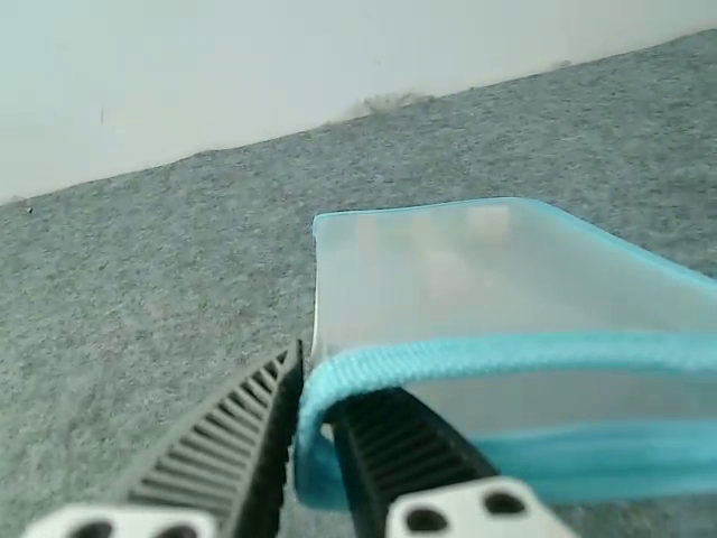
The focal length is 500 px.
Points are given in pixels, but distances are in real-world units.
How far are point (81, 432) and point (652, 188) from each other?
29.3cm

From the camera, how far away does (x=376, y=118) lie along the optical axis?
1.181 ft

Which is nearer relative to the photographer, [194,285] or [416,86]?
[194,285]

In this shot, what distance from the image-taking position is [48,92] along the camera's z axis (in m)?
0.338

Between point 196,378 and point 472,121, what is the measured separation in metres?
0.229

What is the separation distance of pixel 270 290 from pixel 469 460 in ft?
0.603

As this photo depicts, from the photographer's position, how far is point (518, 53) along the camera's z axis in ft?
1.205

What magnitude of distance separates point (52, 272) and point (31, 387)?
86 millimetres

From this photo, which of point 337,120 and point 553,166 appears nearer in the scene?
point 553,166

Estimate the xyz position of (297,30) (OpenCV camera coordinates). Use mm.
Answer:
(-39, -157, 339)

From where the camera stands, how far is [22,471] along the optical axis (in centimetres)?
21.8

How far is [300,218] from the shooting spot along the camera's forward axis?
11.69 inches

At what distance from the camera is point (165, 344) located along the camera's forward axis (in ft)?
0.819

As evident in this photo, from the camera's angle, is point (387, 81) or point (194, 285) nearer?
point (194, 285)

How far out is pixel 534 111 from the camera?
1.052 feet

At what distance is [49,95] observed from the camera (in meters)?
0.340

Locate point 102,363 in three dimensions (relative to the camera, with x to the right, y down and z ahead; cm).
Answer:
(-12.5, 4.8, 25.1)

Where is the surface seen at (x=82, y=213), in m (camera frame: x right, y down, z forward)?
(-0.189, -0.037, 0.351)

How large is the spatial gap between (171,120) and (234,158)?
0.052 metres

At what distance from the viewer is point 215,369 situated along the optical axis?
0.233 metres
